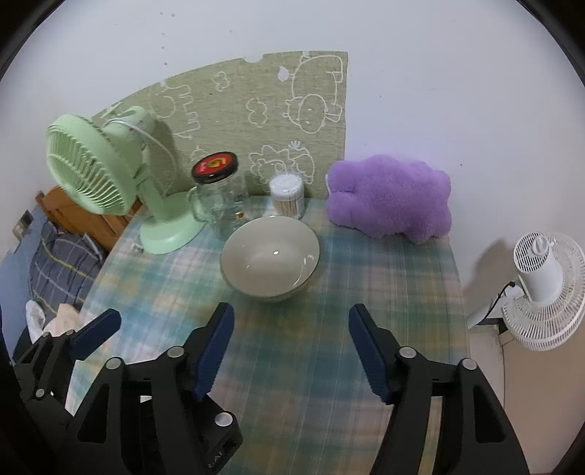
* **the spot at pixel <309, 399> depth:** 22 cm
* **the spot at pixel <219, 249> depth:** 38 cm
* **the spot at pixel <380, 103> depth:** 27 cm
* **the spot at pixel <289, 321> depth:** 29 cm
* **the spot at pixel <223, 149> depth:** 39 cm
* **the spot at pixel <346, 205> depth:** 34 cm
